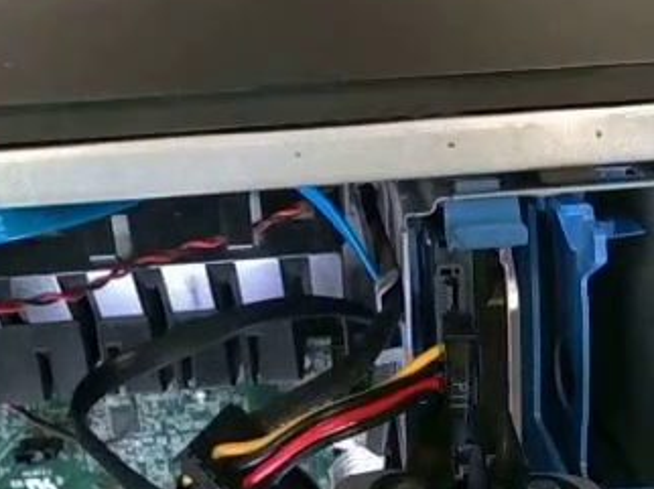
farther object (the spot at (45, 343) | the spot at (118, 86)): spot at (45, 343)
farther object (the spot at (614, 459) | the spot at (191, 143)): spot at (614, 459)
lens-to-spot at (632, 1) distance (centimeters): 13.7
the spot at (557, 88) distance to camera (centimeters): 14.3
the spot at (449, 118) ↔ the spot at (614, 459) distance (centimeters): 13.7
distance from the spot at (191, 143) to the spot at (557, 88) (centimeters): 6.7
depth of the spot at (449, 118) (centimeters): 14.5
